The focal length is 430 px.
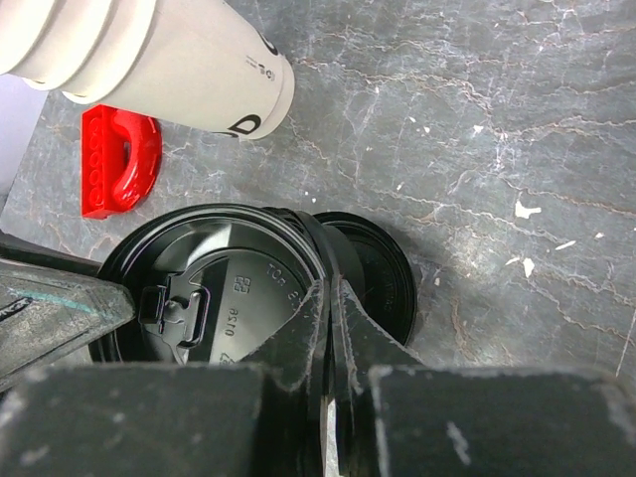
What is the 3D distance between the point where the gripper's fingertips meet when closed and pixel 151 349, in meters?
0.081

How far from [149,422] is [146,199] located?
1.170ft

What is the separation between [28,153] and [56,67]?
40.9cm

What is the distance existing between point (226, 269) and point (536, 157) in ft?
0.472

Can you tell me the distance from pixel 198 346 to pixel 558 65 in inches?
7.75

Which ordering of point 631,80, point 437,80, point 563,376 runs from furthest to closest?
point 437,80 > point 631,80 > point 563,376

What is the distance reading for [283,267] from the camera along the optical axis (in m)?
0.163

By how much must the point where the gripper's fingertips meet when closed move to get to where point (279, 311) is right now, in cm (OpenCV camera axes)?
(-1.9, 1.0, 1.4)

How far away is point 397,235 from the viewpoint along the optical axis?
0.225 meters

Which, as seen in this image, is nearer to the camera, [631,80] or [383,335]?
[383,335]

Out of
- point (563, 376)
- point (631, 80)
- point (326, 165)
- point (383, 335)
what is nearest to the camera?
point (563, 376)

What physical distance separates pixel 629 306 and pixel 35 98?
0.659m

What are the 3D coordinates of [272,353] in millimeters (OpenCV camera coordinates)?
(-9, 23, 85)

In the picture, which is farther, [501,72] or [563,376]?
[501,72]

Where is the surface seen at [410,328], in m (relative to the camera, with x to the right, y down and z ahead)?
(0.044, 0.042, 0.199)

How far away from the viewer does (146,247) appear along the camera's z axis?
171mm

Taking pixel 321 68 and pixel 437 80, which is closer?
pixel 437 80

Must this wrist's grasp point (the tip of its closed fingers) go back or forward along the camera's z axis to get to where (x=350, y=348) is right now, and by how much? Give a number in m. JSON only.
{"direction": "back", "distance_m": 0.063}

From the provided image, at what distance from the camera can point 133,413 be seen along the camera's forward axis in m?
0.032

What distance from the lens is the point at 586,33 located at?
0.594 feet

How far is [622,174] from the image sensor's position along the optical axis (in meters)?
0.168

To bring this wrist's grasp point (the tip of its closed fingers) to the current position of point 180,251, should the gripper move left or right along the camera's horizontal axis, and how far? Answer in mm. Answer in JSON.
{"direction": "left", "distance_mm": 60}

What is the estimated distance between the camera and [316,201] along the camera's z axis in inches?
10.15

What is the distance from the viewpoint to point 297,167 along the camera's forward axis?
0.884ft

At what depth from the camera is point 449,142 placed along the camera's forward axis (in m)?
0.213

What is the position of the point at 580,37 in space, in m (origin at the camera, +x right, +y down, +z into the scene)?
(0.115, -0.088, 0.182)

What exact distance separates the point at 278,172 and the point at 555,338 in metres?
0.182
